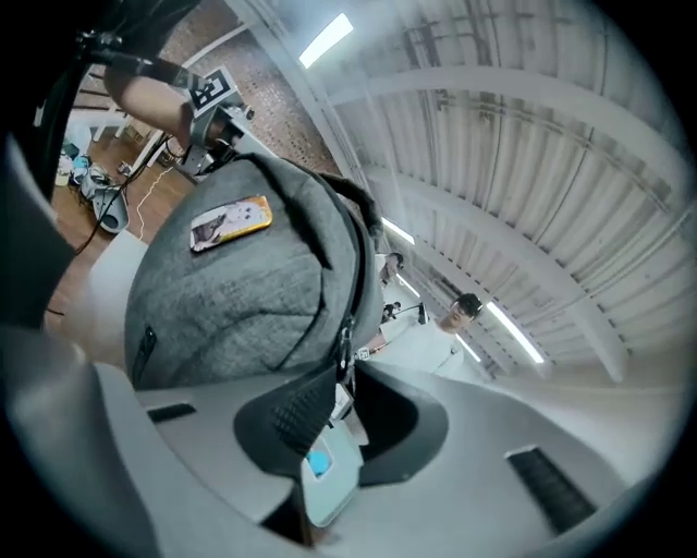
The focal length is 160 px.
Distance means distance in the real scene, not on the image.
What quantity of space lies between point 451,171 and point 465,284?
7.443 feet

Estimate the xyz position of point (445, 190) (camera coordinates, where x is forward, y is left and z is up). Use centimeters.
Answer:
(203.9, -146.2, 129.1)

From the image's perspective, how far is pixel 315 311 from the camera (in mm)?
110

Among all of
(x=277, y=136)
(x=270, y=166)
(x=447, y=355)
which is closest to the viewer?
(x=270, y=166)

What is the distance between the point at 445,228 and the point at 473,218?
989 millimetres

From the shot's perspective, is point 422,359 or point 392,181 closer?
point 422,359

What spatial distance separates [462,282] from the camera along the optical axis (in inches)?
118.87

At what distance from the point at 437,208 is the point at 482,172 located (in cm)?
82.7

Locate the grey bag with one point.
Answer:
(229, 293)

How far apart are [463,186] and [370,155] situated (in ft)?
6.806

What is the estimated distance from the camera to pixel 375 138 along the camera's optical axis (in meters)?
2.404

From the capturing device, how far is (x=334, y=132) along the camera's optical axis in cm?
254.4

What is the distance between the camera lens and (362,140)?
2.691 metres

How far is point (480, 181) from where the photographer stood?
1.433 meters

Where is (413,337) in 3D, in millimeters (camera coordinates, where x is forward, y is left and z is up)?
(913, -399, -358)

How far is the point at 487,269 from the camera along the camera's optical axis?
2.331 m

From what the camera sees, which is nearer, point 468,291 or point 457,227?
point 457,227

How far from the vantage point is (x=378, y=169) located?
2.957m
